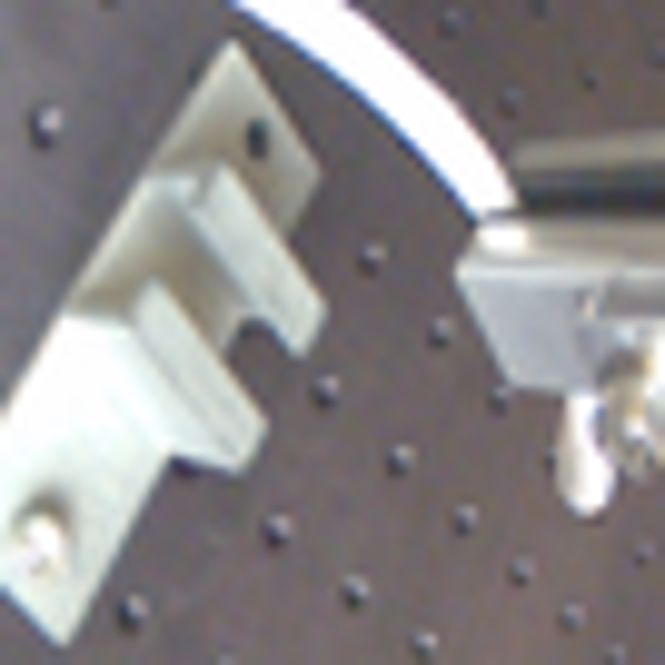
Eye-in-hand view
Question: What's the distance from my viewpoint to the surface at (660, 54) in inches?
Answer: About 11.8 inches.

Question: In this photo, does the surface at (4, 203) lie less than 10 inches from the point the shot was taken from?
Answer: yes

Question: Would you say the surface at (342, 590) sits under 20 inches away from the camera?
Answer: yes

Question: The surface at (660, 54) from the surface at (342, 590), distance in inches?
Answer: ~6.2 inches

